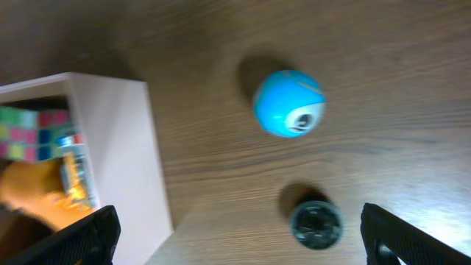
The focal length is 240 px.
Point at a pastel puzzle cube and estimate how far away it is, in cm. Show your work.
Location: (32, 128)
Endpoints: (34, 162), (37, 111)
Size in pixels = sqrt((37 - 34)**2 + (162 - 111)**2) = 51 px
Real size ~ 5.5 cm
Depth = focal length * real size / size in pixels = 240 * 5.5 / 51 = 25.9 cm
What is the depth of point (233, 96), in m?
0.26
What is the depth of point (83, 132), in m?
0.19
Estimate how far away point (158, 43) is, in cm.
27.0
